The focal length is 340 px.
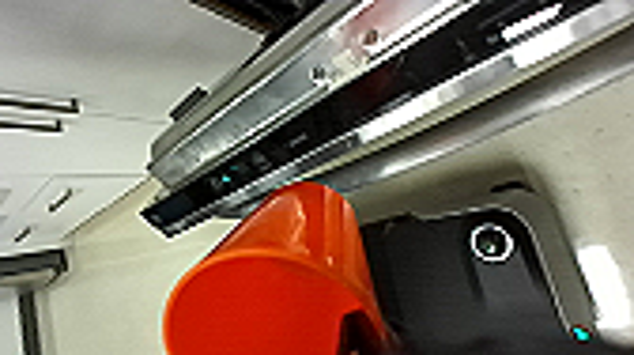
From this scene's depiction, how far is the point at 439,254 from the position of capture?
54.7 centimetres

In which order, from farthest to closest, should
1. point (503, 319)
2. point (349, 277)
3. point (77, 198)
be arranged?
1. point (77, 198)
2. point (503, 319)
3. point (349, 277)

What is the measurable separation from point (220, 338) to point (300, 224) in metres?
0.07

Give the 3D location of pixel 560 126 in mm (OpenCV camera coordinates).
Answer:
(485, -101, 677)

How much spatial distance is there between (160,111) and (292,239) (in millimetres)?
993

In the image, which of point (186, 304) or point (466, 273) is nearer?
point (186, 304)

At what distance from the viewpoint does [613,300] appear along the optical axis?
0.64 m

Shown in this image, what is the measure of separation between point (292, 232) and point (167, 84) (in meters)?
0.87

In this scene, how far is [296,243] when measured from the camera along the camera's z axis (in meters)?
0.13

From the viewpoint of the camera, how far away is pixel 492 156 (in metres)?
0.74

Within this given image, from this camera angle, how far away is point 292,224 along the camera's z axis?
0.15 metres

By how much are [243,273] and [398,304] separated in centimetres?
52.7

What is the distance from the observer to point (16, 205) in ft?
4.51

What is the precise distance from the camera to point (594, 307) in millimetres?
651

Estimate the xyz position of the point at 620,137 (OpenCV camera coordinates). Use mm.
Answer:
(562, -73, 627)

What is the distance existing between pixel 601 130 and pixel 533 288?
1.260 ft

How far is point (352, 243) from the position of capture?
15.6cm

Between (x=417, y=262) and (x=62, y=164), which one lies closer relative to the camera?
(x=417, y=262)

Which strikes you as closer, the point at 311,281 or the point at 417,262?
the point at 311,281

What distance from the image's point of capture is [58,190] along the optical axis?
134.3 centimetres

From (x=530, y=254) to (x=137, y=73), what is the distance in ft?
2.87

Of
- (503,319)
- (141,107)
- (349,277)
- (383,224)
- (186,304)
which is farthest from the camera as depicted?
(141,107)

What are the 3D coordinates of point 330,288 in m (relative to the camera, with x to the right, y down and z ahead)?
(0.007, 0.055, 0.169)
